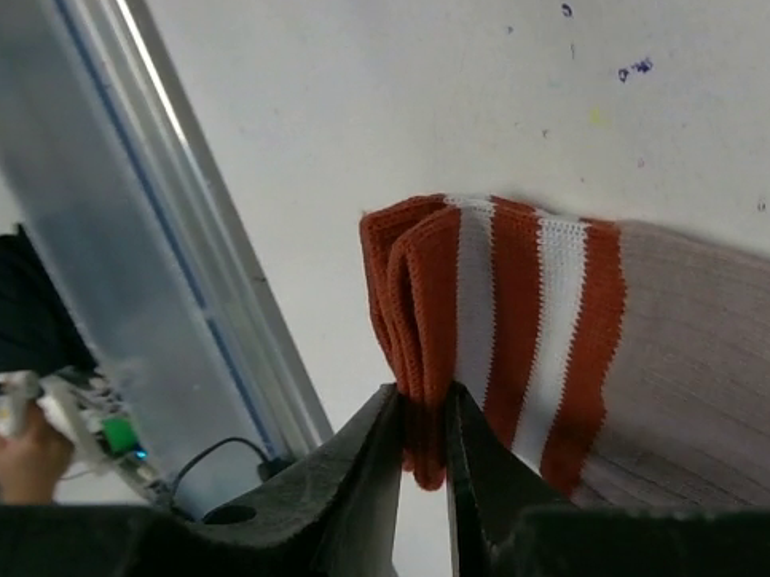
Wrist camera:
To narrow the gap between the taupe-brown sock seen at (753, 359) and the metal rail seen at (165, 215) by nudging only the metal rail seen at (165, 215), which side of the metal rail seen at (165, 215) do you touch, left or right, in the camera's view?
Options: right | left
left
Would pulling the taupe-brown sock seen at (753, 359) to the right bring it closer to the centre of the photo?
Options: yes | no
no
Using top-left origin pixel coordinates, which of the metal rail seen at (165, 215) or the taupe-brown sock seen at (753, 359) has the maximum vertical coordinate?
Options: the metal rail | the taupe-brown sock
the taupe-brown sock
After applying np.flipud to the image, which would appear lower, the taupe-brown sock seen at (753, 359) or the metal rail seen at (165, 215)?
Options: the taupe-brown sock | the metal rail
the metal rail
